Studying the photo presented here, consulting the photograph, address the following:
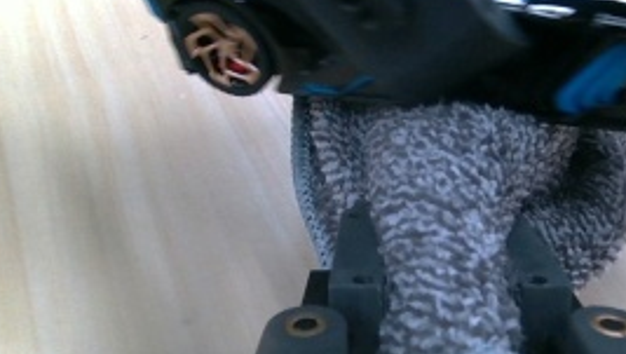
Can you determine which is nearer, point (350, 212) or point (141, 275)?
point (350, 212)

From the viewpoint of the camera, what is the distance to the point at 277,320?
0.07 metres

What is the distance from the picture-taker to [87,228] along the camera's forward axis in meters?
0.19

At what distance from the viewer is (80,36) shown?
260 mm

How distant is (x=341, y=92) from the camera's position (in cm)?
10.2

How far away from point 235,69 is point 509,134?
58 millimetres

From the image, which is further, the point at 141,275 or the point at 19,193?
the point at 19,193

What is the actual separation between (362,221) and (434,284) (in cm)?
2.1

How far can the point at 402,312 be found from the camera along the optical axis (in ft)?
0.23

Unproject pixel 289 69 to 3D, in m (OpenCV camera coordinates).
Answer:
(-0.004, -0.021, 0.104)

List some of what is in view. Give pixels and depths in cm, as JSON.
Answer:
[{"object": "grey cloth", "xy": [463, 237], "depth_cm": 7.5}, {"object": "grey sock", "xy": [463, 202], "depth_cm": 7.8}]

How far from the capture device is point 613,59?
76mm

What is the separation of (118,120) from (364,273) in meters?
0.17

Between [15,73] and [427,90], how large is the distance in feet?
0.73

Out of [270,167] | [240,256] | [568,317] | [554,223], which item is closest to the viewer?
[568,317]

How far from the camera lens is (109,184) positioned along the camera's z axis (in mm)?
200

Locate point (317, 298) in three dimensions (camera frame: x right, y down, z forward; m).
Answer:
(0.001, 0.020, 0.082)

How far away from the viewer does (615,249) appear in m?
0.09
